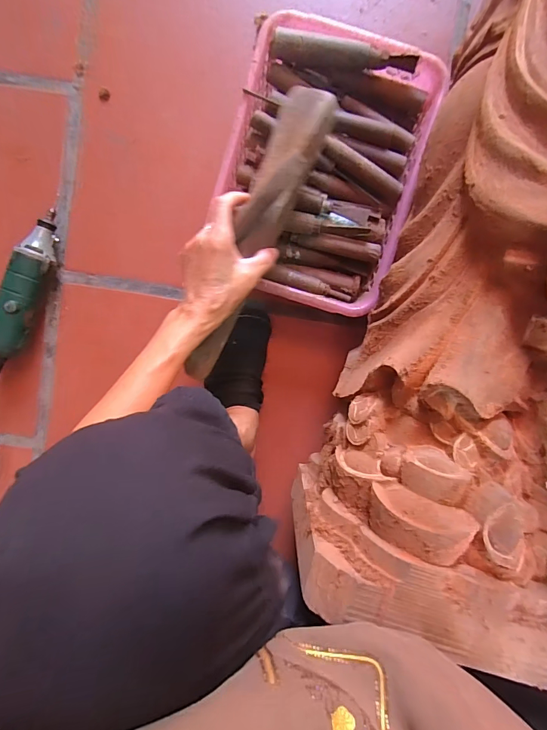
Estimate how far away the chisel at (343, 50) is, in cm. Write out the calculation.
Edges: (270, 45), (415, 67)
Real size ≈ 17.3 cm
Size in the image = sqrt((415 - 270)^2 + (67 - 45)^2) = 147 px
Focal length ≈ 380 px
Distance = focal length * real size / size in the image = 380 * 17.3 / 147 = 44.7 cm
